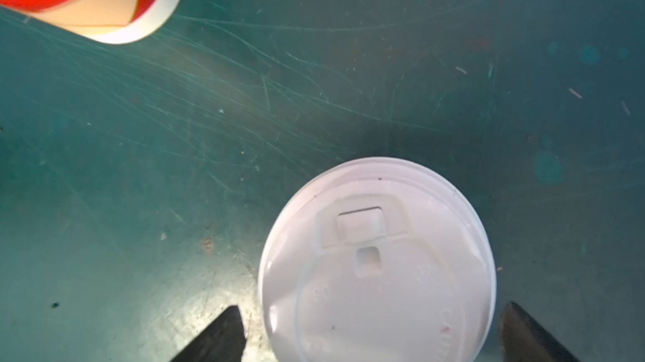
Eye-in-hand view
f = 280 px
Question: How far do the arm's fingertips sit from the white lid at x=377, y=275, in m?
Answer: Approximately 0.018 m

